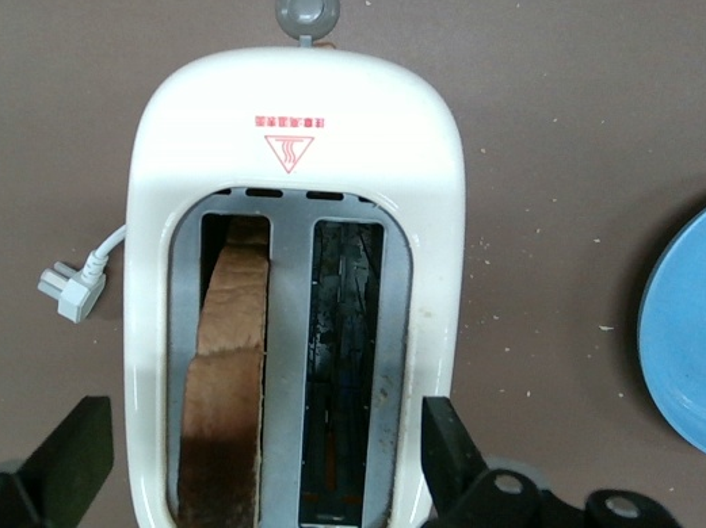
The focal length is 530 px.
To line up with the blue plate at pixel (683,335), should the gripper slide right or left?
Right
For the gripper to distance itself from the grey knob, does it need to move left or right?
Left
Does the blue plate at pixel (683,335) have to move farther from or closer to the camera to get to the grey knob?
Closer
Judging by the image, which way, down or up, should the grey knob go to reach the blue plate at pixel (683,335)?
Down
